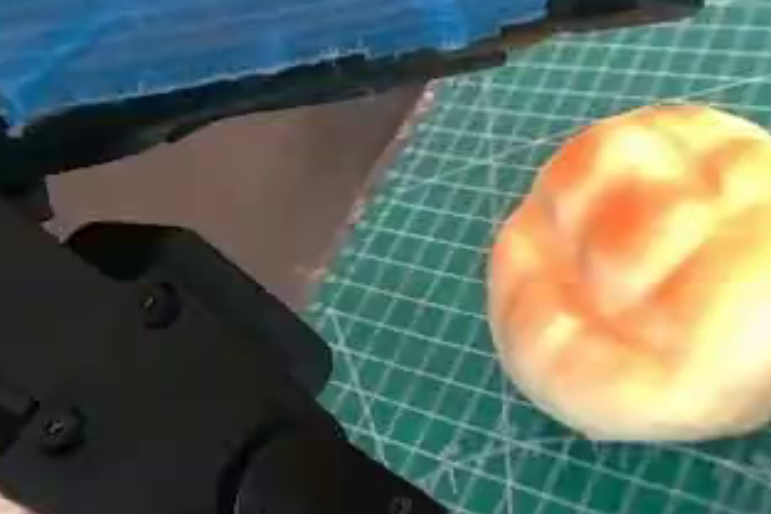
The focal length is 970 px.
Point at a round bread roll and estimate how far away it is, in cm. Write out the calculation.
Position in the image: (666, 259)
Endpoints: (663, 104), (663, 438)
Size in pixels = 438 − 104 = 334 px
Actual size ≈ 7.1 cm
Distance from the camera = focal length × actual size ÷ size in pixels = 970 × 7.1 ÷ 334 = 20.6 cm
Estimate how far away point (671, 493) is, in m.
0.207
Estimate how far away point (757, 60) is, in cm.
27.1
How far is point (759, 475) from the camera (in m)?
0.202
